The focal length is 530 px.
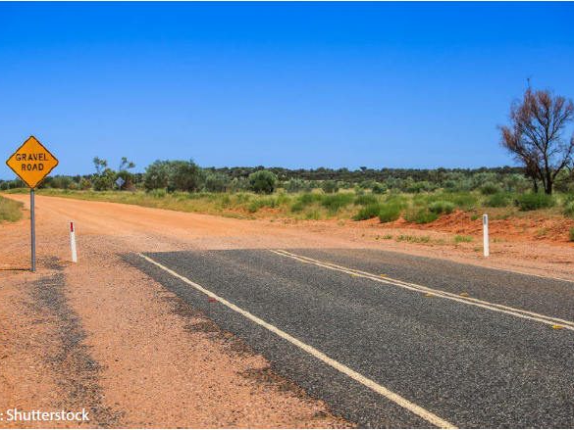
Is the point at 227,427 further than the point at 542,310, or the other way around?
the point at 542,310

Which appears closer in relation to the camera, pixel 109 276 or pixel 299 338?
pixel 299 338

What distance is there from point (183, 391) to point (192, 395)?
131 millimetres

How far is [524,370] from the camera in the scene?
5.21m

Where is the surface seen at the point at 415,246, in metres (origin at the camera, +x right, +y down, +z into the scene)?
(4.21, 1.03, 17.35)

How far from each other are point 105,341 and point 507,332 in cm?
494

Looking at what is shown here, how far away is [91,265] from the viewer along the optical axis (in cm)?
1257

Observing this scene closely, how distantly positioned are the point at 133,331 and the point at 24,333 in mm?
1403

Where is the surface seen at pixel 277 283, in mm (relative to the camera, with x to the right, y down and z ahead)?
(-189, 1311, 10037)

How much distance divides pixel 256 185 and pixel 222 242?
135 feet

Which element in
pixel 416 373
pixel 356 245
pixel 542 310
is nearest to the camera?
pixel 416 373

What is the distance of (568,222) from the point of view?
19.2 meters

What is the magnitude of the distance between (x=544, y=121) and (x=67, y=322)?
24.2m

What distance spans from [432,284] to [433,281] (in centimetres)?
35

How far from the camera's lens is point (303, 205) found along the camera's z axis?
3476cm

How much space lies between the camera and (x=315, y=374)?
515 cm

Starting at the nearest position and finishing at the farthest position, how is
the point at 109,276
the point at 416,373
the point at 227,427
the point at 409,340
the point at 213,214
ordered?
the point at 227,427
the point at 416,373
the point at 409,340
the point at 109,276
the point at 213,214

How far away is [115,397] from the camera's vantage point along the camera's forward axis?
4654mm

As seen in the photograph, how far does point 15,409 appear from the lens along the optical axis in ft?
14.4

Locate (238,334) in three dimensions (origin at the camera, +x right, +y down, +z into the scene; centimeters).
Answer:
(-61, 151, 660)

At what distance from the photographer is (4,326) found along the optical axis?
7077mm

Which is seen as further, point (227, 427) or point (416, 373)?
point (416, 373)

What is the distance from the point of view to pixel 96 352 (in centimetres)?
594
